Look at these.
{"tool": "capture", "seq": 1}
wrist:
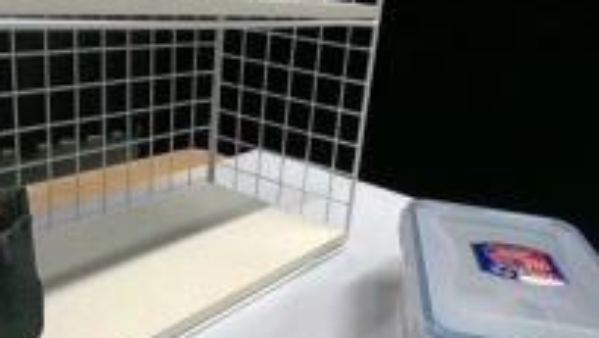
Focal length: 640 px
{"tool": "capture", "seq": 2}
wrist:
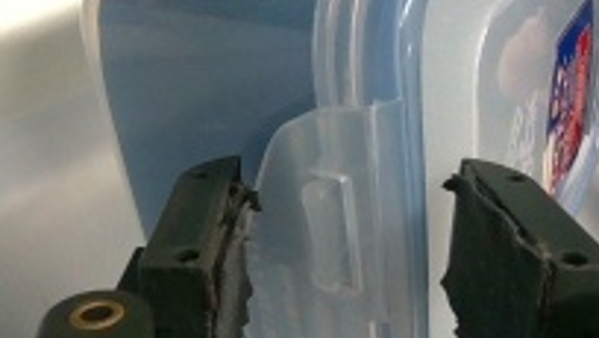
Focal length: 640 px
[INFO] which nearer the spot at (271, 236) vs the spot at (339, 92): the spot at (339, 92)
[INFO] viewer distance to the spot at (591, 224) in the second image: 14.0 in
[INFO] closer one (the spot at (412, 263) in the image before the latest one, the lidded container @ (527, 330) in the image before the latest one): the lidded container @ (527, 330) in the image before the latest one
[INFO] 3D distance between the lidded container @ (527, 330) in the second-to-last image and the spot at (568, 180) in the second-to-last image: 37.3 in
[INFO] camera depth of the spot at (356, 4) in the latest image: 3.6 in
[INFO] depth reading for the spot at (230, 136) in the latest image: 4.6 in
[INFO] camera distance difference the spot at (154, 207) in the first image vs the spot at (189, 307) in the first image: 5.9 in
